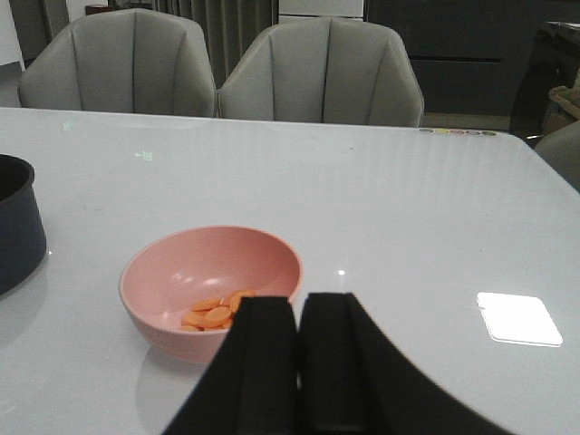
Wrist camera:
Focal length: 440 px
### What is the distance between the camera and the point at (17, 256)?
389 millimetres

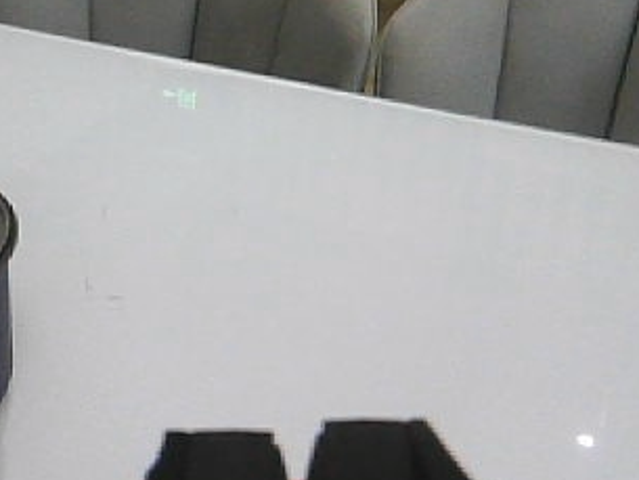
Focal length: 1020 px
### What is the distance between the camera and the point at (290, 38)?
1100 millimetres

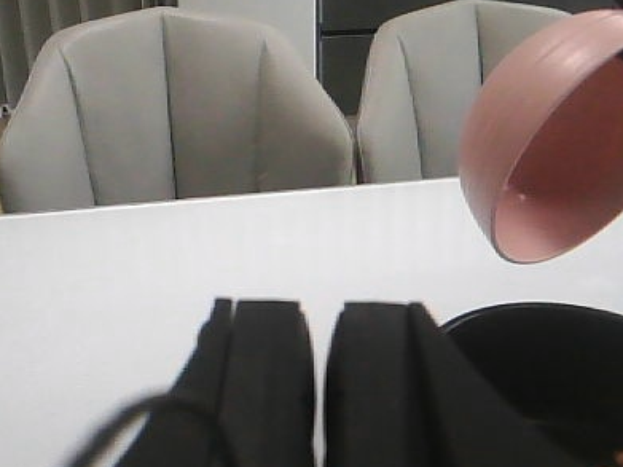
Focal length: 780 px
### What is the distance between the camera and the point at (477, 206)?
358 millimetres

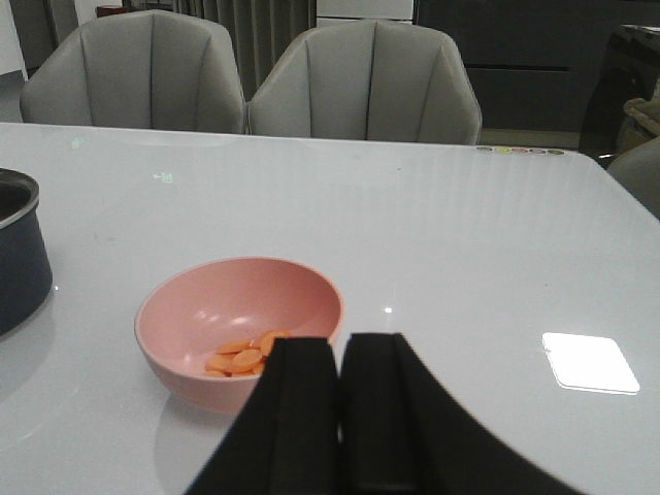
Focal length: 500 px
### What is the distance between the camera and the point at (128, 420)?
320 millimetres

